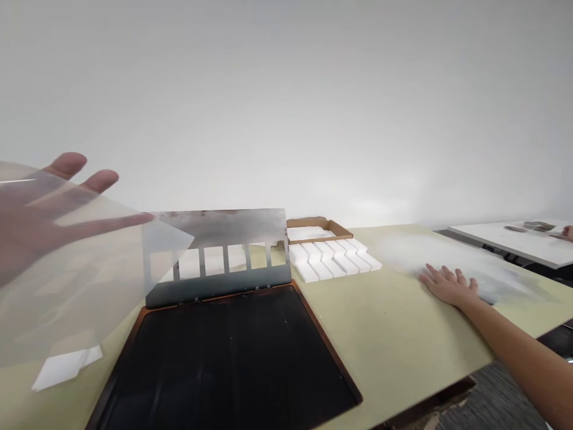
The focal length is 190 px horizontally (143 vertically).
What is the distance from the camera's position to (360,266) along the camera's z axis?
1.775 ft

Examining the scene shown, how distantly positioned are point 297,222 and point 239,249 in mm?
287

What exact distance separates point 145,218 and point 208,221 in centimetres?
21.0

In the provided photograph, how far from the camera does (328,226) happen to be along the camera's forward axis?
2.622ft

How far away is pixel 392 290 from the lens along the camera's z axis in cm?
46.4

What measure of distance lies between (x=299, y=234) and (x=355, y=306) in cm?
33.2

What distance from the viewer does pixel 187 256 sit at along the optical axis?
0.402 meters

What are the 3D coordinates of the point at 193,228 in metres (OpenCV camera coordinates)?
(-0.191, 0.037, 0.408)

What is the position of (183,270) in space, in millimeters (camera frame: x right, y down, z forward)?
(-204, 149, 399)

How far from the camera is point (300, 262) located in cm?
54.5

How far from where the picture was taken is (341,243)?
62.0cm

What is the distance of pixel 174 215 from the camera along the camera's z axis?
394 mm

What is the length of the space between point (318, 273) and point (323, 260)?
5.7 cm

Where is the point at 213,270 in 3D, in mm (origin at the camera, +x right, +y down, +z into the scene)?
(-152, 156, 414)

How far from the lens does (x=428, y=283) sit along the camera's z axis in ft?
1.592

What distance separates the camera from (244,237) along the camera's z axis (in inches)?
17.06

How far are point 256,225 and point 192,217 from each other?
13.3 cm

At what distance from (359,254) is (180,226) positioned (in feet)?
1.645
